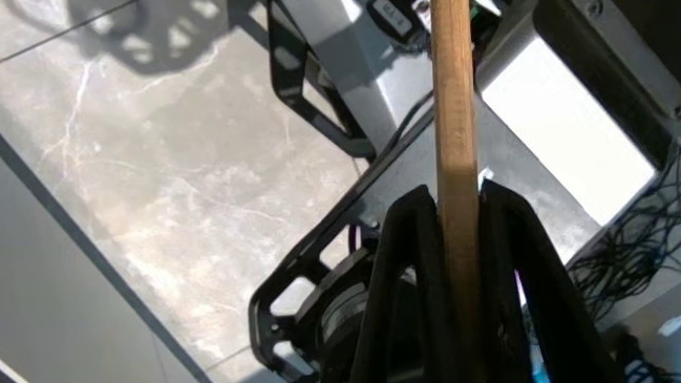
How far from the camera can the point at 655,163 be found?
1.494 feet

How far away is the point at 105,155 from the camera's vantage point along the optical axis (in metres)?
0.96

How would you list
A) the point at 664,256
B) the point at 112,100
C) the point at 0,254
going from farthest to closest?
the point at 664,256 → the point at 112,100 → the point at 0,254

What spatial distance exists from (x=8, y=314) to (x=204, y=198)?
501mm

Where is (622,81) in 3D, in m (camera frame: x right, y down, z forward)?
(0.186, -0.073, 0.445)

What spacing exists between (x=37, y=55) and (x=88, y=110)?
91 mm

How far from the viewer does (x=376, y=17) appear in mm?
536

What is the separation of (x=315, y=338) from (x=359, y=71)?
33.4 centimetres

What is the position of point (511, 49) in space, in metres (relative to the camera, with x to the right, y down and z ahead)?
(0.106, -0.088, 0.429)

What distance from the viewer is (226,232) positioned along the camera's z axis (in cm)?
111.1

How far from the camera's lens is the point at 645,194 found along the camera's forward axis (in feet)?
1.52

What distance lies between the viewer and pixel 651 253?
63.92 inches

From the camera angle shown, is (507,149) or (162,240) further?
(162,240)

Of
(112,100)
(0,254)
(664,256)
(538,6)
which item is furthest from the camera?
(664,256)

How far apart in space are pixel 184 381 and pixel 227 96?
1.419 feet

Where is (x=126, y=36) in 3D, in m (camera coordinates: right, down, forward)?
(-0.263, -0.189, 0.885)

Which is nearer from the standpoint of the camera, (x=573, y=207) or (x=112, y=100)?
(x=573, y=207)

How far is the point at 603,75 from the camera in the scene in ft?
1.44

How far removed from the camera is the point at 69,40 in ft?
2.83

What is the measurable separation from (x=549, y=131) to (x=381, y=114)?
0.33 meters

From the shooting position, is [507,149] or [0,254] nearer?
[507,149]

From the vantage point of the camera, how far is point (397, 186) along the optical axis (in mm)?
452

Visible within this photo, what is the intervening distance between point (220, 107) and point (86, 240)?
10.92 inches
